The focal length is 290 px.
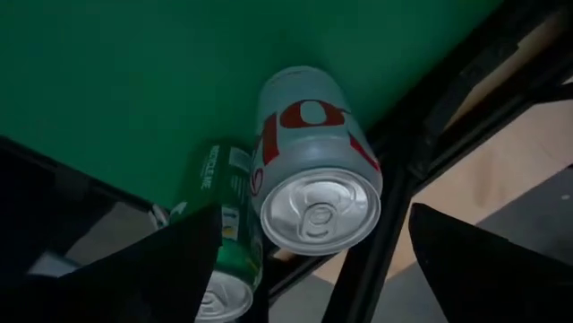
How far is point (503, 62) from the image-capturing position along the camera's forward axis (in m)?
0.192

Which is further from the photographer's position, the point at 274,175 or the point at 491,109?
the point at 491,109

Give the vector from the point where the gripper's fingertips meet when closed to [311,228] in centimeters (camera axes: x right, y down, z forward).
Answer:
(0.0, 1.4, 3.3)

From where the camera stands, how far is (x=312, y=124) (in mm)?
141

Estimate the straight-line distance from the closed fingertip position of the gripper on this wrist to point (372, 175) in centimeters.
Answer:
3.9

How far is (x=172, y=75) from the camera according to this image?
0.711 feet

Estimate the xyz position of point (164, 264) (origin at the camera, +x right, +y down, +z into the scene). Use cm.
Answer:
(-2.8, 2.3, 6.5)

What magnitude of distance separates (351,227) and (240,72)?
0.468ft

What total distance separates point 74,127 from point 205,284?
0.223m

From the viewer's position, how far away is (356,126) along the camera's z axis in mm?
154

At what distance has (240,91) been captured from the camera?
228 mm

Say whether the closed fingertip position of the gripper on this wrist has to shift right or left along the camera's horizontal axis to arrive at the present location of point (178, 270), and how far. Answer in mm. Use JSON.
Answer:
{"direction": "left", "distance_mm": 38}

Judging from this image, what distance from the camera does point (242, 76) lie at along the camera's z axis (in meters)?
0.221

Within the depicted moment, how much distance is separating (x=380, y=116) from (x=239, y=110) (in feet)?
0.388

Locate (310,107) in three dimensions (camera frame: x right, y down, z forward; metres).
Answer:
(0.011, -0.029, 0.154)

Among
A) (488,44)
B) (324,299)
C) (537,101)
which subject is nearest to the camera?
(488,44)

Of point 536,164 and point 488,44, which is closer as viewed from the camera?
point 488,44

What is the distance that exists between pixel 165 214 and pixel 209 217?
223 millimetres

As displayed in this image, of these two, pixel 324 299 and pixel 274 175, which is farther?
pixel 324 299

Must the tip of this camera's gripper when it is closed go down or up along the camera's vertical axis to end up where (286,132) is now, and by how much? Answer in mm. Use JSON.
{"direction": "up", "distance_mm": 33}

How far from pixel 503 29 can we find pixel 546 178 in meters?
0.195

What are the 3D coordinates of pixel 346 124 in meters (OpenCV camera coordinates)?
(0.029, -0.019, 0.145)

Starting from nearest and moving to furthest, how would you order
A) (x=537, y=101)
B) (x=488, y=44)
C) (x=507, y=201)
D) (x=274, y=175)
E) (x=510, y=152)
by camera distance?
(x=274, y=175) → (x=488, y=44) → (x=537, y=101) → (x=510, y=152) → (x=507, y=201)

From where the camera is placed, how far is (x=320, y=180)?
129 millimetres

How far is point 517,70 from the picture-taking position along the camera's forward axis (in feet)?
0.715

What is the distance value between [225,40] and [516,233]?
40.8cm

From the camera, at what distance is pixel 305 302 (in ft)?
1.357
